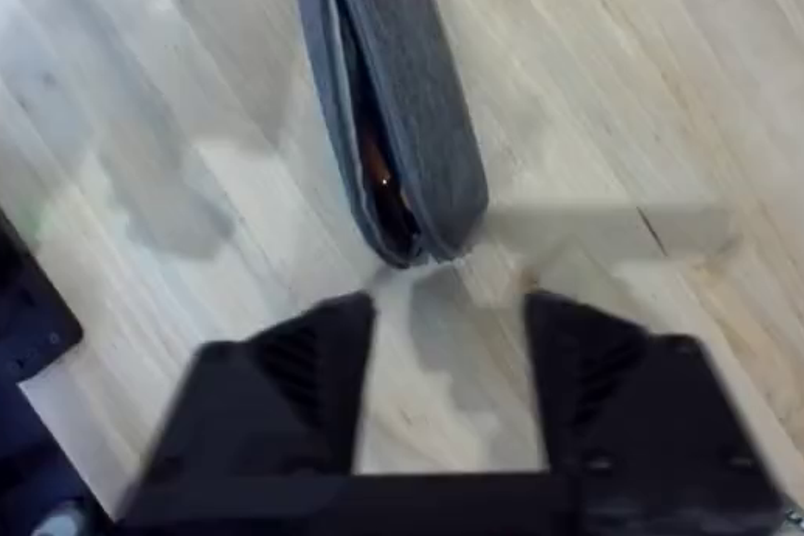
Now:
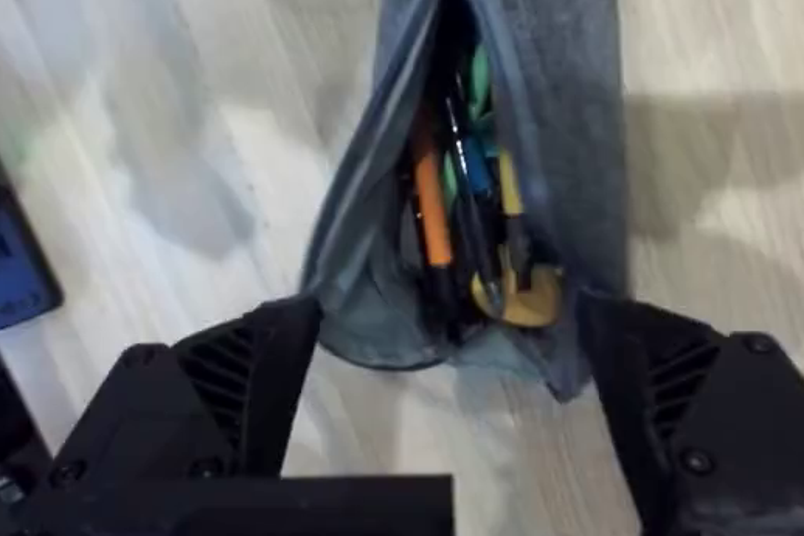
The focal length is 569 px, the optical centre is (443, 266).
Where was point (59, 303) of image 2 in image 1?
[80, 336]
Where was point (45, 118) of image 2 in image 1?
[53, 189]
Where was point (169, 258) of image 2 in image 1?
[170, 269]
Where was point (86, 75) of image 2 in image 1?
[83, 147]
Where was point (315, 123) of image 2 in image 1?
[265, 135]
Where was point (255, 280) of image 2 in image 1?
[241, 266]
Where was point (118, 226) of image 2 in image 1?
[124, 256]
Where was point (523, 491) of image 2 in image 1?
[483, 368]
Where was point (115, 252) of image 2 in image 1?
[124, 279]
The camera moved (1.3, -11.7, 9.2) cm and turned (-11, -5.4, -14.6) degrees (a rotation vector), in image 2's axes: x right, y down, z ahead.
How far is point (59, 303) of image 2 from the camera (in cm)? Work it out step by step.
Same point in image 1: (80, 336)
Lens distortion: small
Without the rotation = (80, 336) rotated by (11, 5.4, 14.6) degrees = (156, 144)
Parallax in y = 144 − 303 = -159 px
Pixels from centre = 144 − 266 = -122 px
Depth = (focal length × move down − pixels from centre × move ahead) / parallax = (569 × (-11.7) − (-122) × 9.2) / (-159) = (-6657.3 − (-1122.4)) / (-159) = -5534.9 / (-159) = 34.8 cm
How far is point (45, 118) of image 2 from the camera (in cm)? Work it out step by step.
Same point in image 1: (53, 189)
Lens distortion: small
Without the rotation = (53, 189) rotated by (11, 5.4, 14.6) degrees = (151, -9)
Parallax in y = -9 − 118 = -127 px
Pixels from centre = -9 − 266 = -275 px
Depth = (focal length × move down − pixels from centre × move ahead) / parallax = (569 × (-11.7) − (-275) × 9.2) / (-127) = (-6657.3 − (-2530)) / (-127) = -4127.3 / (-127) = 32.5 cm
